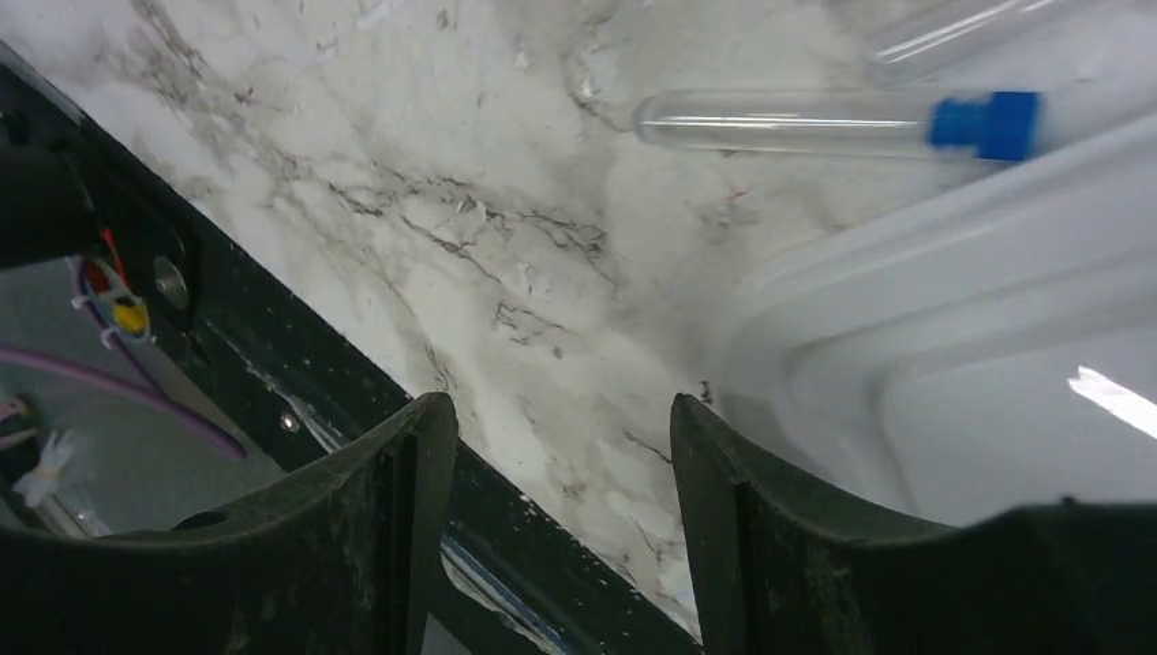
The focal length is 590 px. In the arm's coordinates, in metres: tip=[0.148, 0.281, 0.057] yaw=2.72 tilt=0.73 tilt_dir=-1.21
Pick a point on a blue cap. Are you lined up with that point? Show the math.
Blue cap: at (989, 123)
Spot straight below the gripper: (640, 346)
Gap right in the image ~ 0.078 m
Gap up in the image ~ 0.068 m
Image right, in the arm's axes = (cos(yaw), sin(yaw)) = (cos(2.72), sin(2.72)) = (-0.912, 0.409)
Image up, in the arm's axes = (-sin(yaw), cos(yaw)) = (-0.409, -0.912)
Move = gap right * image right + gap up * image up = 0.078 * (-0.912, 0.409) + 0.068 * (-0.409, -0.912) = (-0.099, -0.030) m
Goal = tip + move = (0.148, 0.281) + (-0.099, -0.030) = (0.049, 0.251) m
Length of the move = sqrt((-0.099)**2 + (-0.030)**2) = 0.103 m
Lined up (within 0.02 m)? 0.103 >= 0.02, so no
